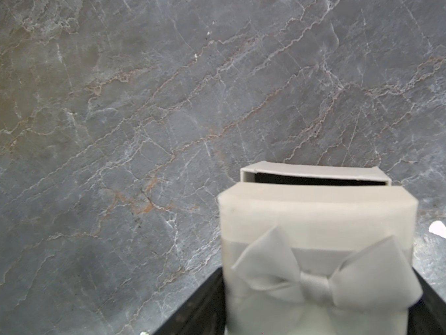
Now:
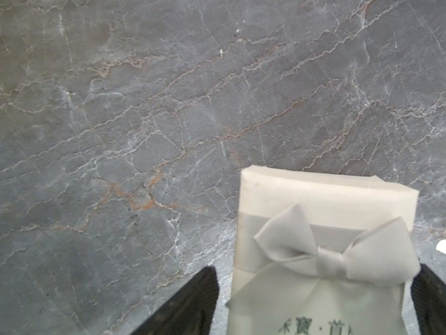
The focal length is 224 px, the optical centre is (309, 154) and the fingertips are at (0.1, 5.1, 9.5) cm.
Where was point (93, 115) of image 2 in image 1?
[94, 131]
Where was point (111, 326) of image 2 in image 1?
[129, 320]
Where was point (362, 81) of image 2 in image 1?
[333, 65]
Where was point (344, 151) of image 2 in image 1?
[323, 139]
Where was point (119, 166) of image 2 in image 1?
[120, 175]
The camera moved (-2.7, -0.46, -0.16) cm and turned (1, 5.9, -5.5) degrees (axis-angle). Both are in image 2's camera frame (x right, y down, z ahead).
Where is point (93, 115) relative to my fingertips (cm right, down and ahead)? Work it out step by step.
Same point in image 1: (94, 131)
Lens distortion: small
Corrected for the turn = (94, 131) rotated by (-1, -5.9, 5.5) degrees = (49, 109)
Shift in x = 49 - 93 = -44 px
Pixels from centre = 49 - 309 = -260 px
Depth = (focal length · move right - pixels from centre · move ahead) / shift = (224 · (-2.7) - (-260) · (-0.16)) / (-44) = (-604.8 - 41.6) / (-44) = -646.4 / (-44) = 14.7 cm
Right of the camera ≈ -14.3 cm
Down from the camera ≈ -2.4 cm
From the fingertips = (right, down, depth) - fingertips = (-14.3, -2.4, 14.7) - (0.1, 5.1, 9.5) = (-14.4, -7.5, 5.2) cm
Would closing now pinch that exact spot? no
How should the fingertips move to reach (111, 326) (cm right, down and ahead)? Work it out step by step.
Same point in image 1: (129, 320)
Lens distortion: small
Corrected for the turn = (129, 320) rotated by (-1, -5.9, 5.5) degrees = (67, 322)
Shift in x = 67 - 111 = -44 px
Pixels from centre = 67 - 309 = -242 px
Depth = (focal length · move right - pixels from centre · move ahead) / shift = (224 · (-2.7) - (-242) · (-0.16)) / (-44) = (-604.8 - 38.72) / (-44) = -643.52 / (-44) = 14.6 cm
Right of the camera ≈ -13.0 cm
Down from the camera ≈ 10.5 cm
From the fingertips = (right, down, depth) - fingertips = (-13.0, 10.5, 14.6) - (0.1, 5.1, 9.5) = (-13.1, 5.4, 5.1) cm
Would closing now pinch that exact spot? no
